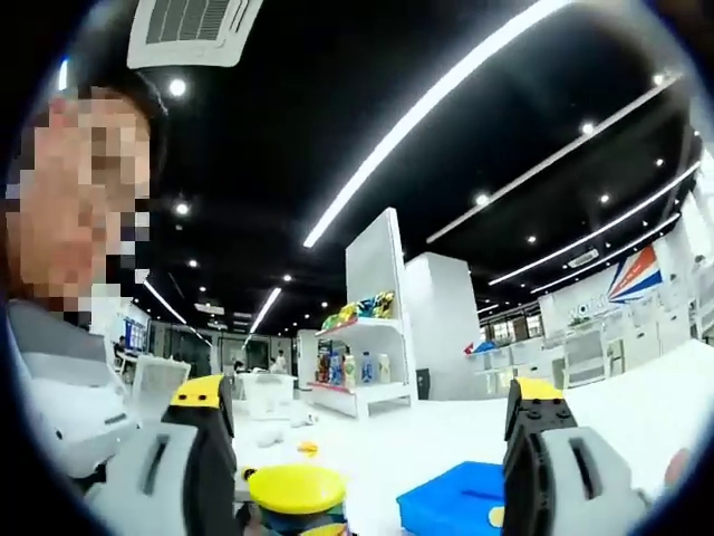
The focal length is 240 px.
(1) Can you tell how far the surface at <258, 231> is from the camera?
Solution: 3.17 m.
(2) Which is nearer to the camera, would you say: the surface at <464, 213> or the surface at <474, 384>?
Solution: The surface at <474, 384>.
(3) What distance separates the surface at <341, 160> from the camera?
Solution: 2.25 m.
